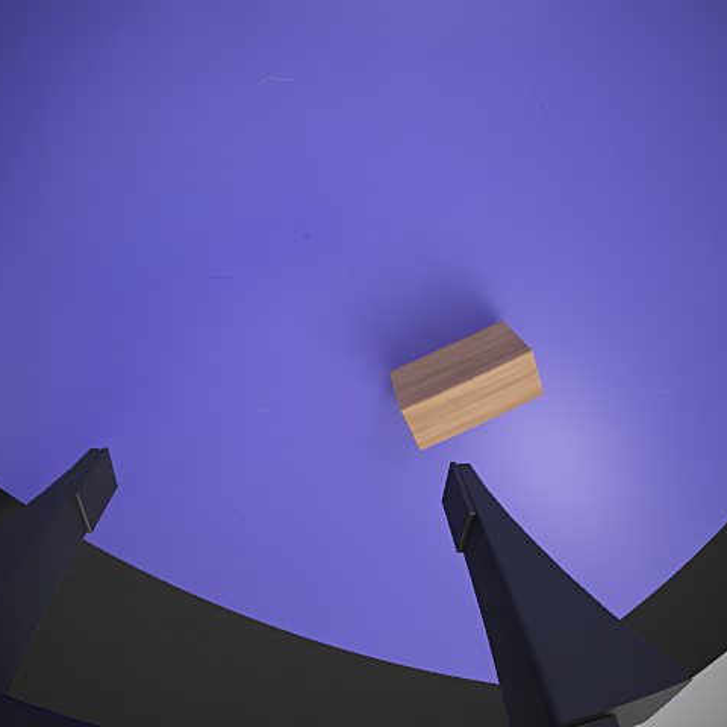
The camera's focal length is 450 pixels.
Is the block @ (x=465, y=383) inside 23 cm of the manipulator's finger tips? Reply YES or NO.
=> YES
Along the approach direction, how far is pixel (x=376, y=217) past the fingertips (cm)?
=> 16.5 cm
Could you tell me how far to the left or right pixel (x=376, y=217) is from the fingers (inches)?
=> 1.6 in to the right
